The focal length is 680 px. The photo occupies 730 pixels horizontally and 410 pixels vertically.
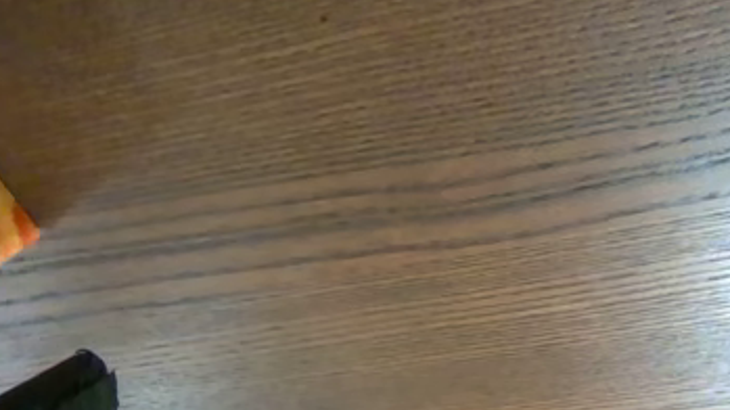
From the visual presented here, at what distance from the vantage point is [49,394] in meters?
0.087

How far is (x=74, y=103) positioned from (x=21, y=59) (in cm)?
1.8

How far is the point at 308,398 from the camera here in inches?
9.42

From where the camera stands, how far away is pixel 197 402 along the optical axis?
248mm

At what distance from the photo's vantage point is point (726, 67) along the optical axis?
0.543 ft

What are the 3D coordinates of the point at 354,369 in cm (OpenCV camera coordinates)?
(-0.3, 5.4, 23.0)

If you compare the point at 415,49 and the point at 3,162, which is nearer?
the point at 415,49

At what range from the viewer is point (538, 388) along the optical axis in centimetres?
22.1

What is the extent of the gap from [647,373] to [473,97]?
0.106 metres

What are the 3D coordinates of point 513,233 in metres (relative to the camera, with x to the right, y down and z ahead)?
(0.044, 0.008, 0.198)

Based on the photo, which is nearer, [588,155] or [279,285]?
[588,155]

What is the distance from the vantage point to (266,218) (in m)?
0.210

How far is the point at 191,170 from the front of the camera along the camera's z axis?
20.7 cm

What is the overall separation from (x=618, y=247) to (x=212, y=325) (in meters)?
0.132

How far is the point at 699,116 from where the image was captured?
17.2cm

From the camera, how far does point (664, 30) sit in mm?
164

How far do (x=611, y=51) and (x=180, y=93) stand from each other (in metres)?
0.120

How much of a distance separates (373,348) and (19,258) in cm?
11.8

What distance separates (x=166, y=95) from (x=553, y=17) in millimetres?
110

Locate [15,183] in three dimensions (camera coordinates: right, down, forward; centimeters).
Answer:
(-10.7, -0.7, 22.1)

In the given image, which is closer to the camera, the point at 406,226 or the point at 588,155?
the point at 588,155
